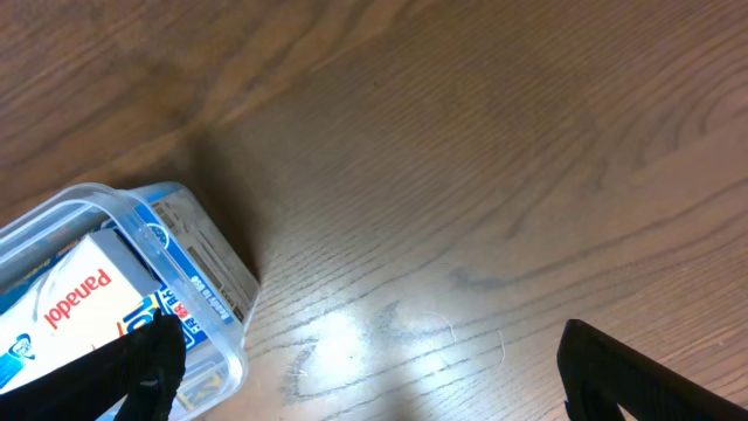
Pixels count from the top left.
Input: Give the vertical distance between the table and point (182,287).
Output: 0.093 m
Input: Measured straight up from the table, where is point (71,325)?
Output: 0.063 m
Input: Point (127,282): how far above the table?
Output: 0.058 m
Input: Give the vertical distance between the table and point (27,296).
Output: 0.059 m
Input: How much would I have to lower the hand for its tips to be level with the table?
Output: 0.193 m
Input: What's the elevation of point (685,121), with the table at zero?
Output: 0.000 m
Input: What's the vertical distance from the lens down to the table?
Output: 0.277 m
